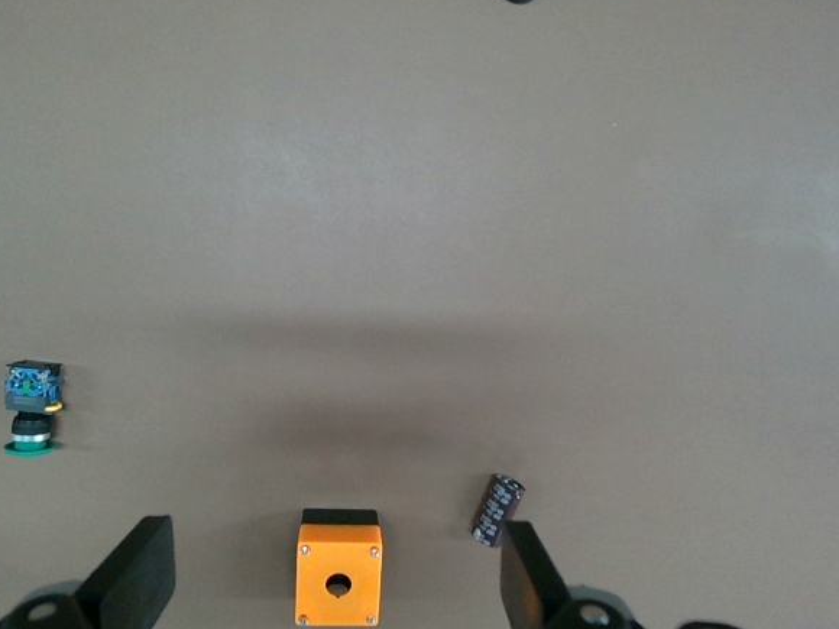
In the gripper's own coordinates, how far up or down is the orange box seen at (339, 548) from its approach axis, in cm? 15.9 centimeters down
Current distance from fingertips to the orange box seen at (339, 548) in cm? about 33.2 centimeters
